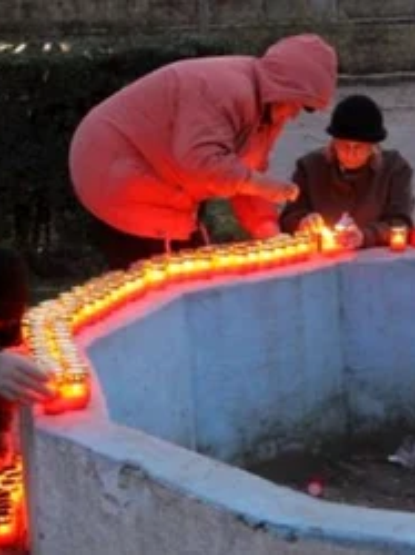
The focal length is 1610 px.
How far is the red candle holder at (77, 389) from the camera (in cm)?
436.7
